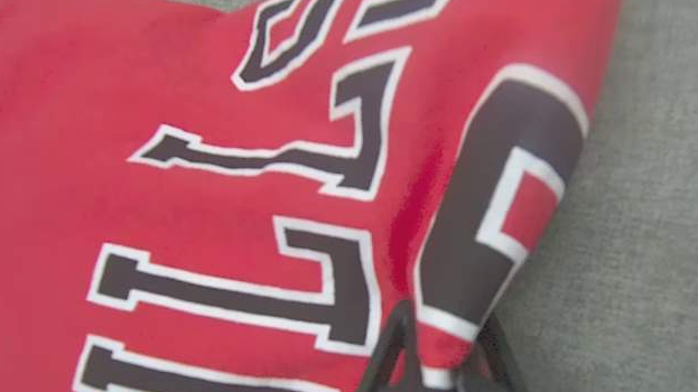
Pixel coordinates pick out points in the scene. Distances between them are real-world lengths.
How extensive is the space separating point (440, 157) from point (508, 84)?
0.02 metres

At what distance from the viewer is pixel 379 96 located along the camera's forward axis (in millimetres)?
104

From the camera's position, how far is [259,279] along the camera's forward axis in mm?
112

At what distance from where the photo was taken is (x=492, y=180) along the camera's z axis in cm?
8.3

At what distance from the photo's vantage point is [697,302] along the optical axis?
0.276 ft

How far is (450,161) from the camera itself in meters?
0.09

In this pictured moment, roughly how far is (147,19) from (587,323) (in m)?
0.13

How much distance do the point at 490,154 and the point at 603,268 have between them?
0.108 feet

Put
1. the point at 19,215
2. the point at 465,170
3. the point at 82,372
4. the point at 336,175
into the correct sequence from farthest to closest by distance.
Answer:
the point at 19,215 > the point at 82,372 > the point at 336,175 > the point at 465,170

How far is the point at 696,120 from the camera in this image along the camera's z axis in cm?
9.4

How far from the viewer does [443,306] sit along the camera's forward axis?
0.267 ft

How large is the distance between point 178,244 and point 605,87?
9.4 centimetres

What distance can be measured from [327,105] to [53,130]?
78mm

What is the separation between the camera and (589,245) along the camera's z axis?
9.7cm

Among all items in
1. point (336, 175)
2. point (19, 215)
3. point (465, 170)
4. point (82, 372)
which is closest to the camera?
point (465, 170)

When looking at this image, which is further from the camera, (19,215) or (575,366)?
(19,215)

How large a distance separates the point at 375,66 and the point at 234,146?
0.04 m

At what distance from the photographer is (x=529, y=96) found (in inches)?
3.33

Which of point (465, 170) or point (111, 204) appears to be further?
point (111, 204)

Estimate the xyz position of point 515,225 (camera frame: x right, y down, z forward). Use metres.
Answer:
(0.025, 0.004, 0.081)

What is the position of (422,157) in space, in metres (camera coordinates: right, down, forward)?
(0.013, -0.007, 0.098)

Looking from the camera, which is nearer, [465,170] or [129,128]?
[465,170]

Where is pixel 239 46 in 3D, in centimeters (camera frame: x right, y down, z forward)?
(-2.5, -3.4, 13.9)
